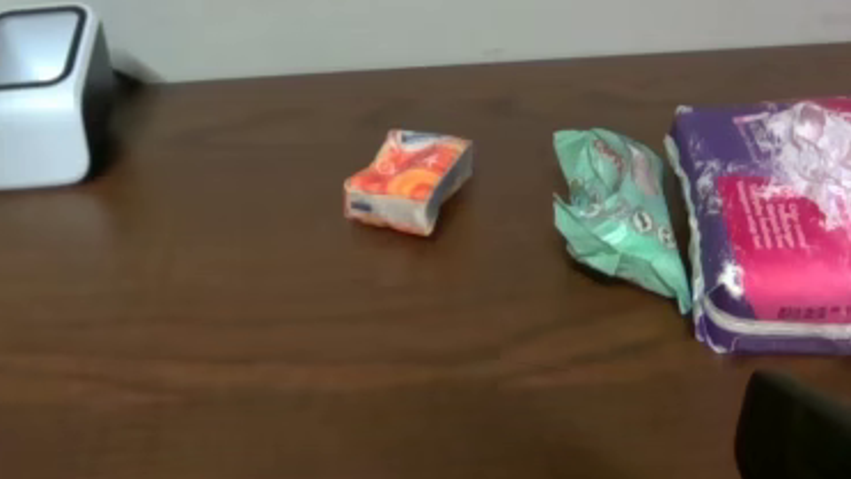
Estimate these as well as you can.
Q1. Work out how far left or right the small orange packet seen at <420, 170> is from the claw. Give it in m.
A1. Right: 0.040 m

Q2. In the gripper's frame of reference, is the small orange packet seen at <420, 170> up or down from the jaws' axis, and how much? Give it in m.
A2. Down: 0.093 m

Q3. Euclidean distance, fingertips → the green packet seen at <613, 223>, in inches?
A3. 11.3 in

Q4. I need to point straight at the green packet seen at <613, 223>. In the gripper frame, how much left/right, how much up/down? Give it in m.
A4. Right: 0.126 m, down: 0.093 m

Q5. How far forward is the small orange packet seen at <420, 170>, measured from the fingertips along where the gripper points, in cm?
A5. 30.5 cm

